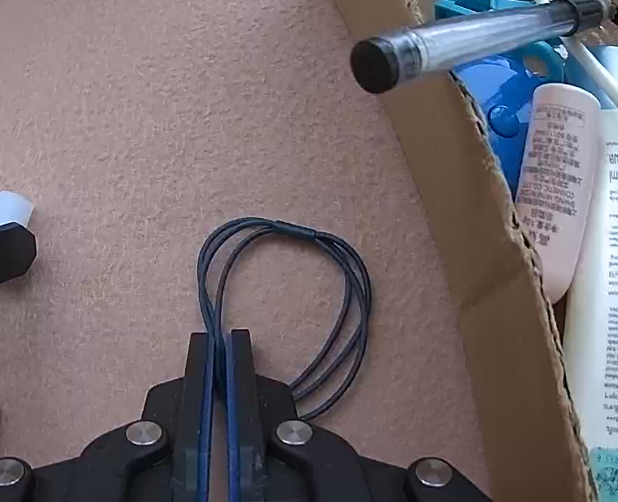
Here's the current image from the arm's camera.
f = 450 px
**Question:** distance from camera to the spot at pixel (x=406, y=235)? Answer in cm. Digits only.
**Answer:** 13.4

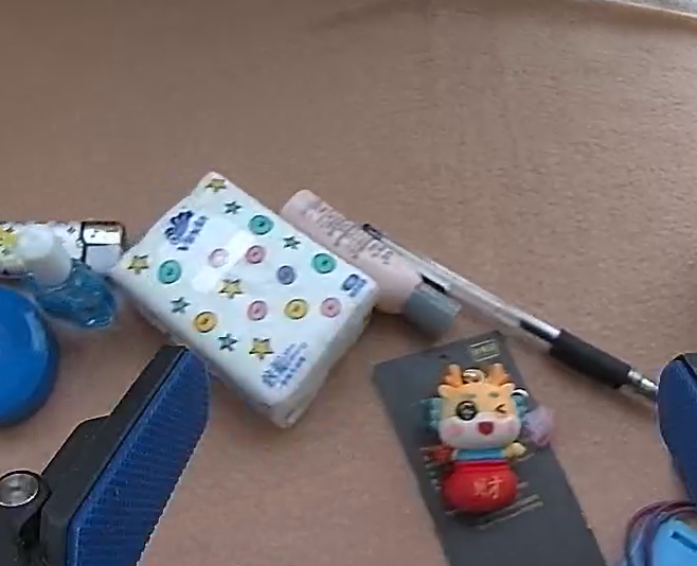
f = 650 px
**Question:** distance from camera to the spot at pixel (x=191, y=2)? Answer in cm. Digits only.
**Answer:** 30.5

